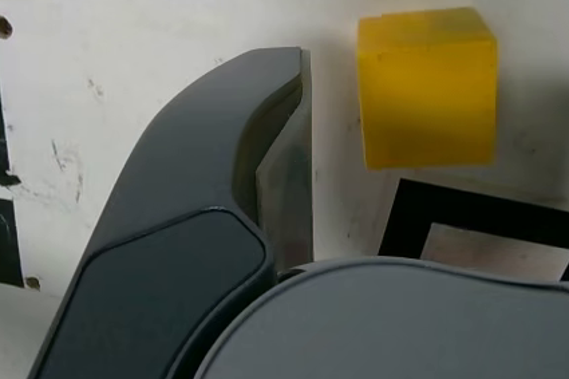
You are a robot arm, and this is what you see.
If I'm looking through this camera, how far away is the yellow cube at x=427, y=64? Give it in centimetres. -> 14.3
What's the minimum gripper opening that fits around the yellow cube at x=427, y=64? Give it in centimetres. -> 3.7
